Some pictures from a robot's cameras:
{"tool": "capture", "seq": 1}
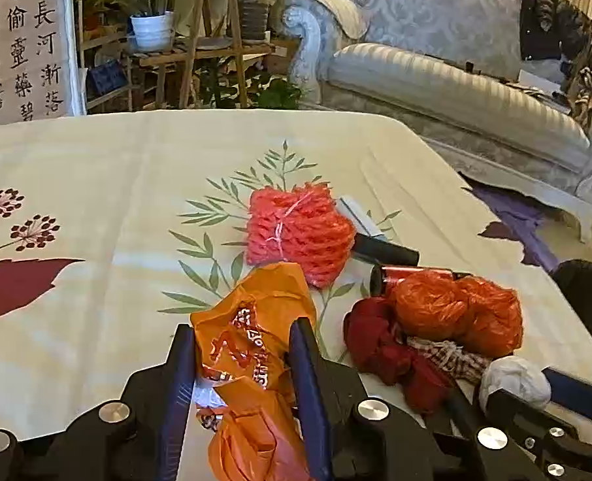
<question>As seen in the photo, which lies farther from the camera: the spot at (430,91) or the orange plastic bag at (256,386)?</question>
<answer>The more distant is the spot at (430,91).</answer>
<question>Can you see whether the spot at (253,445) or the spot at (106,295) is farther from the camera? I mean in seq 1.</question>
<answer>The spot at (106,295) is further.</answer>
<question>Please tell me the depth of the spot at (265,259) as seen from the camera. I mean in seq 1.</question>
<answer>It's roughly 244 millimeters from the lens.</answer>
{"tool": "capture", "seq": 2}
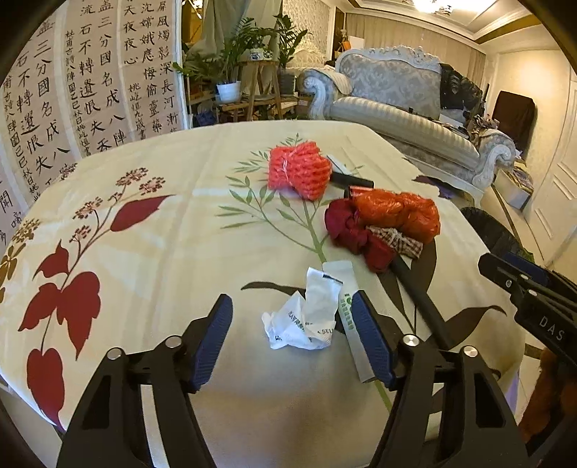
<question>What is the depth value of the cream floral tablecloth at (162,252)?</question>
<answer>It's 168 millimeters away.</answer>
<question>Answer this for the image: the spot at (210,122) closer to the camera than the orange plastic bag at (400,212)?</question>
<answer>Nope.</answer>
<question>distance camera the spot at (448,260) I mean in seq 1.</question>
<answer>It's 289 millimeters away.</answer>
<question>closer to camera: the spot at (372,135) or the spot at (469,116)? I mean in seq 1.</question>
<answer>That's the spot at (372,135).</answer>
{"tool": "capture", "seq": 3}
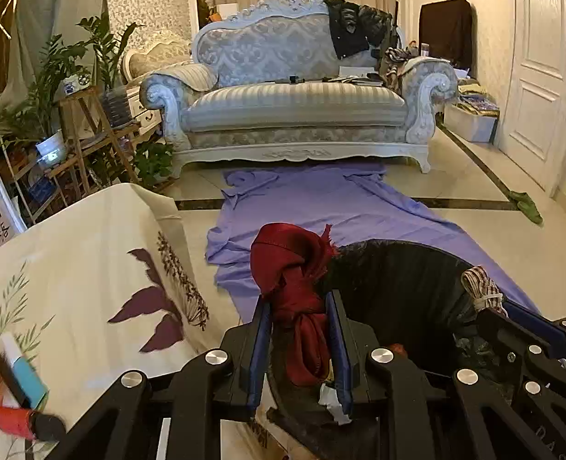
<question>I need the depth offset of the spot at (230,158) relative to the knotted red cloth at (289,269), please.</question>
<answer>The spot at (230,158) is farther by 1547 millimeters.</answer>
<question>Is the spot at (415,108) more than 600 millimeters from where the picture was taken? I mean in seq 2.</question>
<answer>Yep.</answer>
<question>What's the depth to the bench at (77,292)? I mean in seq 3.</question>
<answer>It's roughly 207 millimeters from the lens.</answer>
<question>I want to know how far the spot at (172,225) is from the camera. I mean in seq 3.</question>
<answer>About 483 millimeters.</answer>
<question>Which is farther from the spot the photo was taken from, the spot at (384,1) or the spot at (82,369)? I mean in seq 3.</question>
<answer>My answer is the spot at (384,1).</answer>
